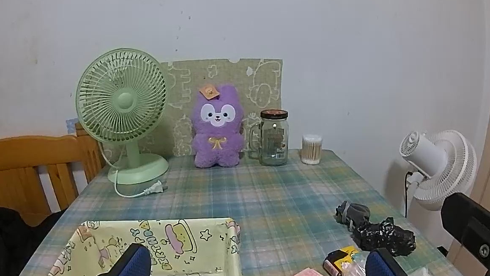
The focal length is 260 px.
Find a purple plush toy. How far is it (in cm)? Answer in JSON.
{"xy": [216, 130], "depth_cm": 65.6}
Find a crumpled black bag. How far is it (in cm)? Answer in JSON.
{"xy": [385, 234], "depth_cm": 36.1}
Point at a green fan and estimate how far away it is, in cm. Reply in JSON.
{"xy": [121, 112], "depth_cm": 48.6}
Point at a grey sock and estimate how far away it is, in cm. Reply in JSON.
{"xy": [354, 211], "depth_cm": 42.4}
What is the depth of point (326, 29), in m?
0.680
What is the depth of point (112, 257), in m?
0.287
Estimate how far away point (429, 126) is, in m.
0.865
